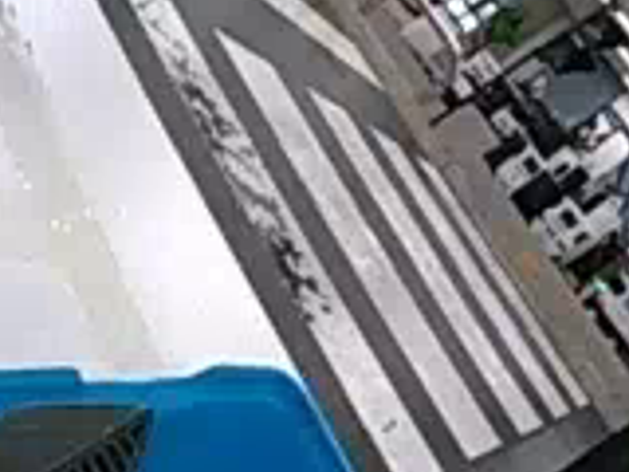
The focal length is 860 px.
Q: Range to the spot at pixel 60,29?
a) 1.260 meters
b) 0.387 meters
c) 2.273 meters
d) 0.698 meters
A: d
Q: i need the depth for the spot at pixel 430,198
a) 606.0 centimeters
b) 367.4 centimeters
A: a
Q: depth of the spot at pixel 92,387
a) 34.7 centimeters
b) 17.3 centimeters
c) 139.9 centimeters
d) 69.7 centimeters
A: a
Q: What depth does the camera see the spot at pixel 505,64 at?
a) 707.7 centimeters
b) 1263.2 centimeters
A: a
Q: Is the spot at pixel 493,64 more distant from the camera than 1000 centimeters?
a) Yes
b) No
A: b
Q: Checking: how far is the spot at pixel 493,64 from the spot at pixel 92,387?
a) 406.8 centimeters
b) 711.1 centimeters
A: b
